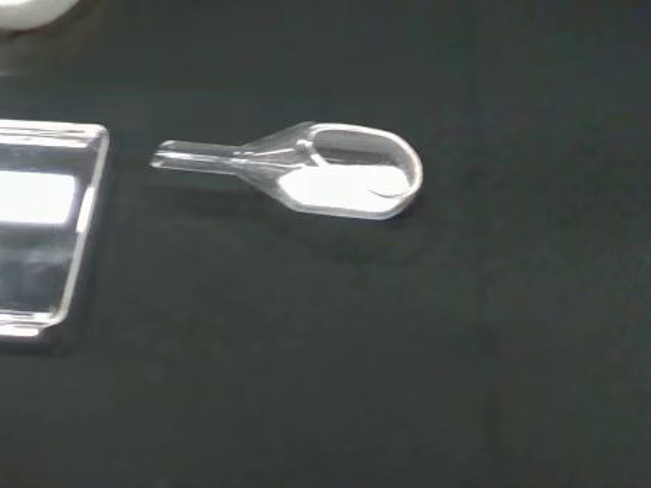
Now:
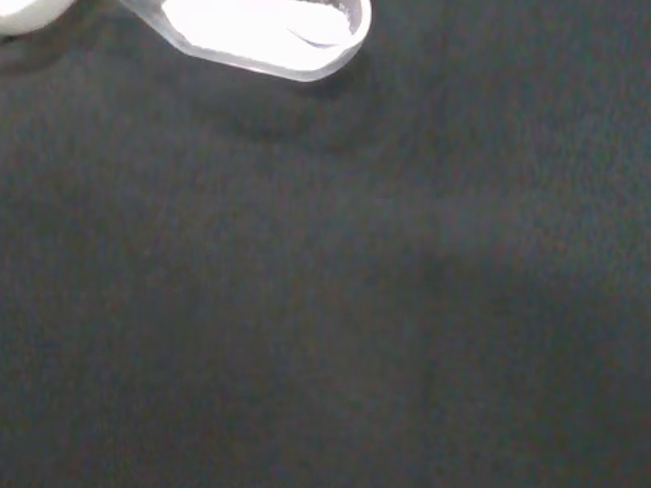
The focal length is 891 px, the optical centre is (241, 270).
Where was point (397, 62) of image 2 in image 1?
[442, 196]
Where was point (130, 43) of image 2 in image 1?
[259, 208]
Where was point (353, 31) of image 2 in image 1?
[410, 184]
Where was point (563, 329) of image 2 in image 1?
[585, 365]
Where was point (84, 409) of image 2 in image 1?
[267, 452]
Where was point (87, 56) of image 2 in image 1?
[232, 221]
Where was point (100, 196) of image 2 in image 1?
[255, 313]
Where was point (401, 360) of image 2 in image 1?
[474, 398]
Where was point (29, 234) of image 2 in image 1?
[214, 343]
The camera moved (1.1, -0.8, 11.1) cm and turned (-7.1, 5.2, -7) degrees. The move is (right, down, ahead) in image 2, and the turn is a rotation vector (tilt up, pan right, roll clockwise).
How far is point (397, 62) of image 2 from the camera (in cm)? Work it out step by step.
In image 1: (442, 196)
Lens distortion: small
With the camera's turn undone = (442, 196) rotated by (7.1, -5.2, 7) degrees = (375, 106)
Shift in y = 106 − 62 = 44 px
Pixels from centre = 106 − 270 = -164 px
Depth = (focal length × move down − pixels from centre × move ahead) / shift = (891 × (-0.8) − (-164) × 11.1) / 44 = (-712.8 − (-1820.4)) / 44 = 1107.6 / 44 = 25.2 cm
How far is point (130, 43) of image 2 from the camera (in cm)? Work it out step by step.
In image 1: (259, 208)
Lens distortion: small
With the camera's turn undone = (259, 208) rotated by (7.1, -5.2, 7) degrees = (192, 93)
Shift in x = 192 − 130 = 62 px
Pixels from centre = 192 − 241 = -49 px
Depth = (focal length × move right − pixels from centre × move ahead) / shift = (891 × 1.1 − (-49) × 11.1) / 62 = (980.1 − (-543.9)) / 62 = 1524 / 62 = 24.6 cm
